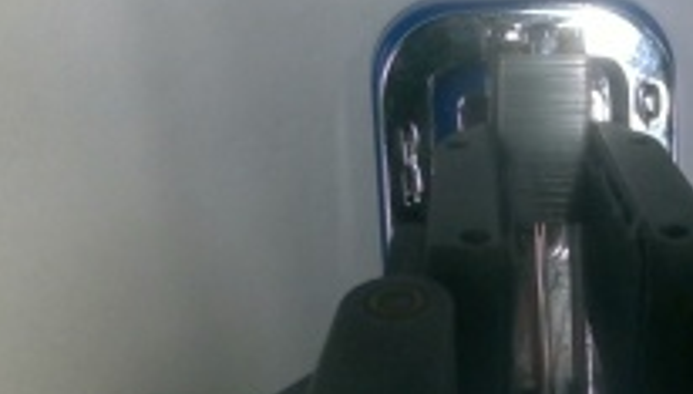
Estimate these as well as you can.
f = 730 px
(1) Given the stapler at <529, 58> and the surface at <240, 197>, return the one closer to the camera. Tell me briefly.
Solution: the stapler at <529, 58>
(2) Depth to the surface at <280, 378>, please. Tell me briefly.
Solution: It's 6.3 inches away.
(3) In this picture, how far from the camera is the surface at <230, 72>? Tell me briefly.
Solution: 5.9 inches or so.
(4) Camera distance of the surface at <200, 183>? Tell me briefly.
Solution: Roughly 6.1 inches.
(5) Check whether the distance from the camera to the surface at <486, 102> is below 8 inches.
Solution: Yes
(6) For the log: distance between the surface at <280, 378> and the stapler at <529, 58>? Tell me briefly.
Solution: It comes to 3.7 inches.
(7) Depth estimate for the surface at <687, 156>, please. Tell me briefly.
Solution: Roughly 5.4 inches.
